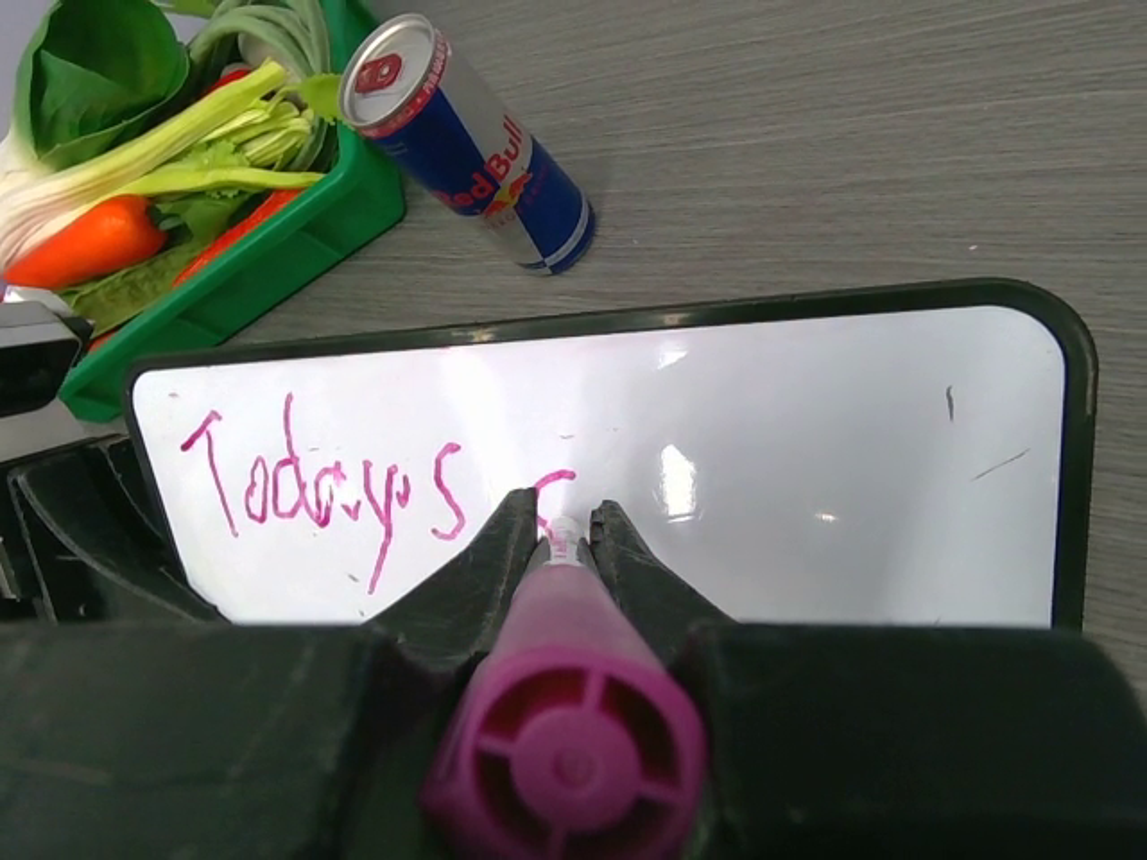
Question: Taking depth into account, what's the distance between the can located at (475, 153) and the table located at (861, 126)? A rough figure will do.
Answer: 17 centimetres.

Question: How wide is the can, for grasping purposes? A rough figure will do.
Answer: 5 centimetres.

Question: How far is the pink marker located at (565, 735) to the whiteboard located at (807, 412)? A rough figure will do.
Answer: 13 centimetres.

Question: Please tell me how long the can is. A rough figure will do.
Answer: 14 centimetres.

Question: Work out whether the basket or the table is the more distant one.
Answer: The basket.

